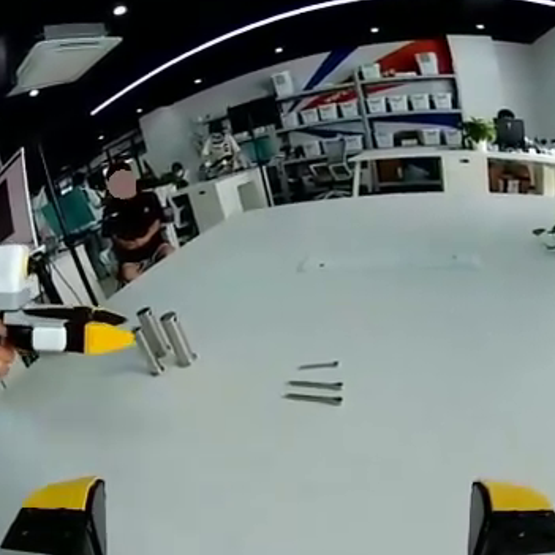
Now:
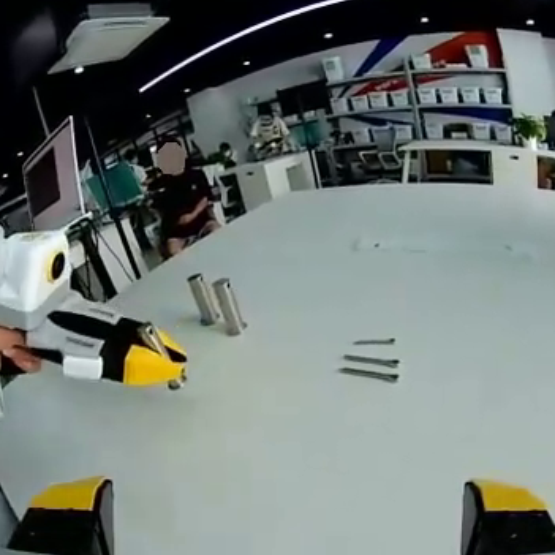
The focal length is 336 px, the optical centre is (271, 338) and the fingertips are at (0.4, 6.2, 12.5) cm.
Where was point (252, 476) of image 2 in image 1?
[205, 502]
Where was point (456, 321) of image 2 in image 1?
[400, 337]
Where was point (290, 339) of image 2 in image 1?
[237, 367]
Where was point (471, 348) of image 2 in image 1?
[416, 363]
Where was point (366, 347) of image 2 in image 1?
[310, 371]
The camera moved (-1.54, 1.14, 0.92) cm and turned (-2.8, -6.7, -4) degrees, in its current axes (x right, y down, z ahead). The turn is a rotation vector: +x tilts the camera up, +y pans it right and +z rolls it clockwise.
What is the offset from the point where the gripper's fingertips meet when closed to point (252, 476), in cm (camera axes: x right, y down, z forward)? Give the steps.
In image 1: (205, 502)
Lens distortion: too large to triangulate
Depth by eye ≈ 22.1 cm
Right of the camera ≈ -1.4 cm
Down from the camera ≈ 9.7 cm
From the fingertips = (right, down, depth) - fingertips = (-1.4, 9.7, 22.1) - (0.4, 6.2, 12.5) = (-1.8, 3.5, 9.6) cm
Between the fingers? no
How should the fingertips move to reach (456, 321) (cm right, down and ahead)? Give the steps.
In image 1: (400, 337)
Lens distortion: too large to triangulate
Depth by eye ≈ 30.6 cm
Right of the camera ≈ 18.8 cm
Down from the camera ≈ -1.7 cm
From the fingertips = (right, down, depth) - fingertips = (18.8, -1.7, 30.6) - (0.4, 6.2, 12.5) = (18.4, -7.9, 18.1) cm
Between the fingers? no
